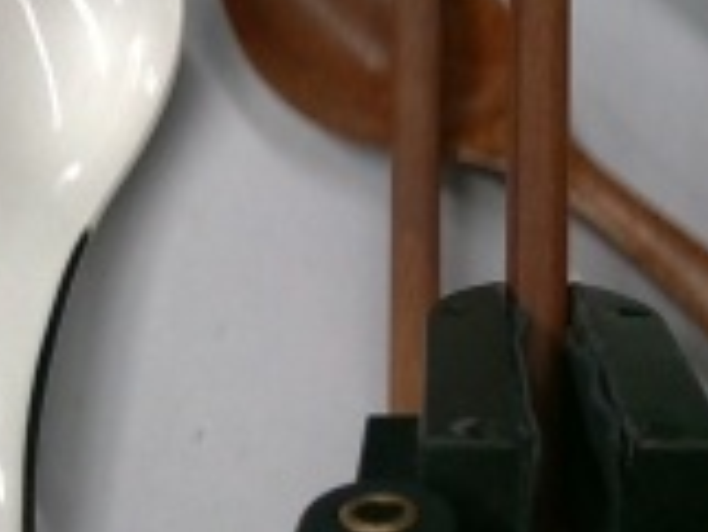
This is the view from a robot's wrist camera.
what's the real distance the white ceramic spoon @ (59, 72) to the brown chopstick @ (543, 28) Close to 0.105 m.
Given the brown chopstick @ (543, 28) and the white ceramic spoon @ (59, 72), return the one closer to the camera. The brown chopstick, I think.
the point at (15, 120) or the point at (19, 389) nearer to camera That's the point at (19, 389).
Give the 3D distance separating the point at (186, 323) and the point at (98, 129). roughly 0.037 m
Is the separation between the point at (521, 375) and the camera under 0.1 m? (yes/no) yes
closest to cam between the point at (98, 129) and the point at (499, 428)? It's the point at (499, 428).
